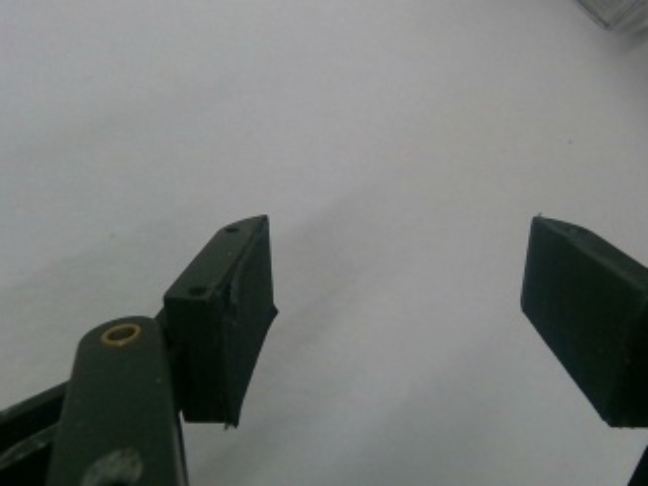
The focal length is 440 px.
Pixel (632, 154) is at a depth of 25 centimetres.
Of pixel (385, 241) and pixel (122, 272), the camera is closer to pixel (122, 272).
In camera coordinates, pixel (636, 57) has a depth of 30 centimetres.
The depth at pixel (280, 401) is 14 centimetres.
Comparing pixel (71, 142) and pixel (416, 102), the more distant object is pixel (416, 102).
Pixel (632, 154) and pixel (122, 272) sit about 28 centimetres from each other.
